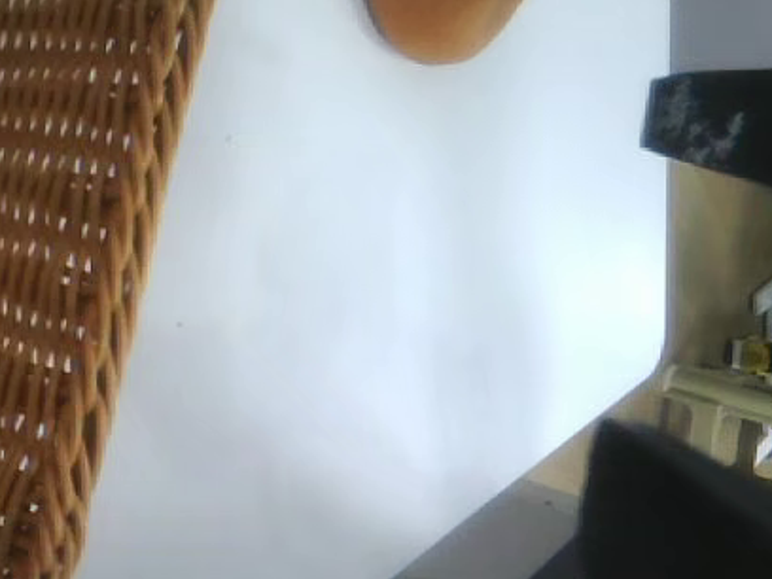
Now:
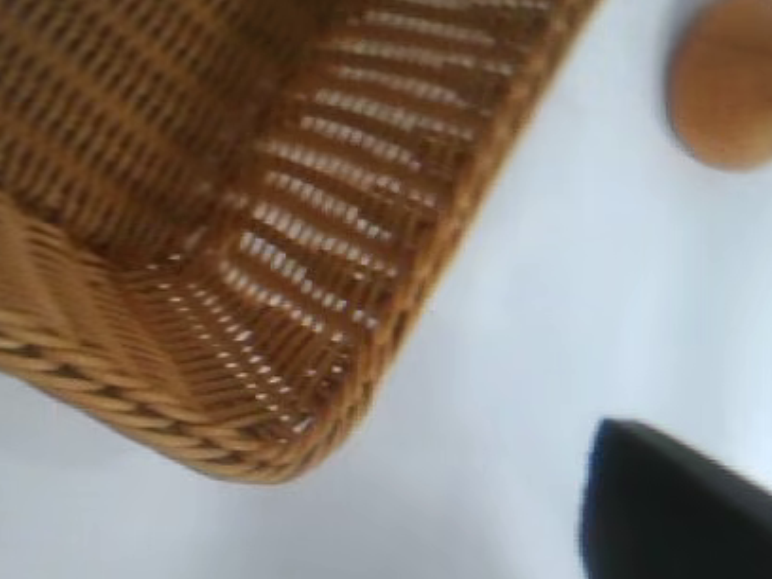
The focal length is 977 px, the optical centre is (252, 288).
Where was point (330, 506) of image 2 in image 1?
[135, 569]
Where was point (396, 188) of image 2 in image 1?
[45, 256]
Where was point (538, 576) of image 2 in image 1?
[387, 530]
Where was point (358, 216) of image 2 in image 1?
[11, 304]
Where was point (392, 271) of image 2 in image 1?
[64, 365]
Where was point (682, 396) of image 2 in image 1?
[477, 299]
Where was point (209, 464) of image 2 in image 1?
out of view
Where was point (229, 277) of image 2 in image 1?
out of view
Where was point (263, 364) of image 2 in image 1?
out of view
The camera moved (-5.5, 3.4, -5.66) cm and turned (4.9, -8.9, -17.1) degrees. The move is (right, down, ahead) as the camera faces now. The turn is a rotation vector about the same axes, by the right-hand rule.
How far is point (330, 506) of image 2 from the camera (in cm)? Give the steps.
Match in image 1: (135, 569)
Lens distortion: small
With the camera's turn undone = (135, 569) rotated by (-4.9, 8.9, 17.1) degrees = (193, 631)
Parallax in x = 193 - 330 = -137 px
Pixels from centre = 193 - 252 = -59 px
Depth = (focal length * move right - pixels from centre * move ahead) / parallax = (977 * (-5.5) - (-59) * (-5.66)) / (-137) = (-5373.5 - 333.94) / (-137) = -5707.44 / (-137) = 41.7 cm
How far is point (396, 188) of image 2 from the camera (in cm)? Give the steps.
Match in image 1: (45, 256)
Lens distortion: small
With the camera's turn undone = (45, 256) rotated by (-4.9, 8.9, 17.1) degrees = (204, 302)
Parallax in x = 204 - 396 = -192 px
Pixels from centre = 204 - 252 = -48 px
Depth = (focal length * move right - pixels from centre * move ahead) / parallax = (977 * (-5.5) - (-48) * (-5.66)) / (-192) = (-5373.5 - 271.68) / (-192) = -5645.18 / (-192) = 29.4 cm
